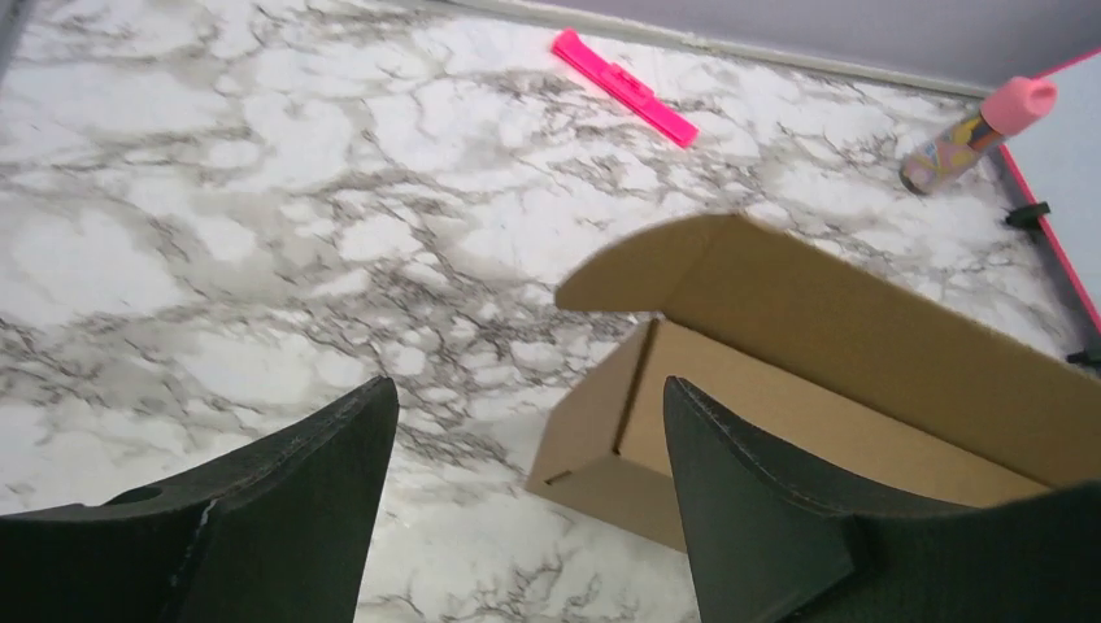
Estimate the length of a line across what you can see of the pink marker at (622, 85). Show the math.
Real span ~ 16.0 cm
Opposite edges: (557, 36), (694, 139)
Apparent span = sqrt((694 - 557)**2 + (139 - 36)**2) = 171 px
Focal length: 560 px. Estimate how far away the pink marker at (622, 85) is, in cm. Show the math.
Distance from the camera = focal length * real span / apparent span = 560 * 16.0 / 171 = 52.4 cm
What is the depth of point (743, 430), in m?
0.10
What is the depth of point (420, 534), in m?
0.35
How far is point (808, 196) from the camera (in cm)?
53.8
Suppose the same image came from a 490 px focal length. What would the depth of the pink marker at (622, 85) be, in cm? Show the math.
Distance from the camera = focal length * real span / apparent span = 490 * 16.0 / 171 = 45.8 cm
